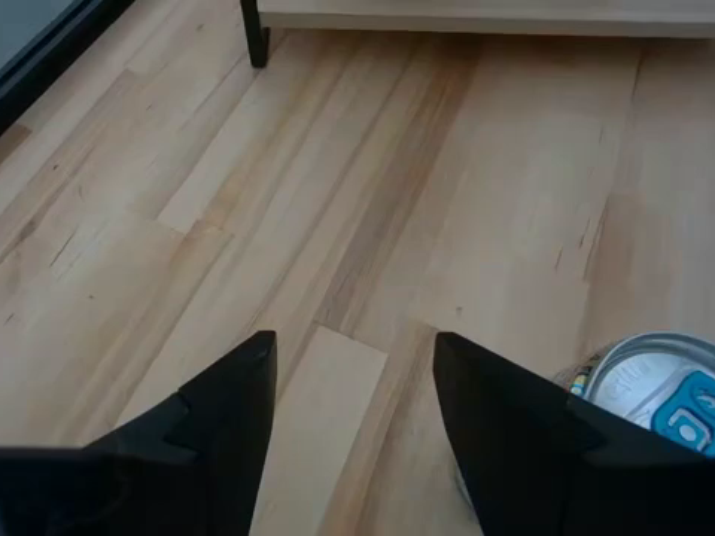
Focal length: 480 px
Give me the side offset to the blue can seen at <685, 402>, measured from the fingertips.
3.1 in to the right
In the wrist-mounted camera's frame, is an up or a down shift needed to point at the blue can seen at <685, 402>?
down
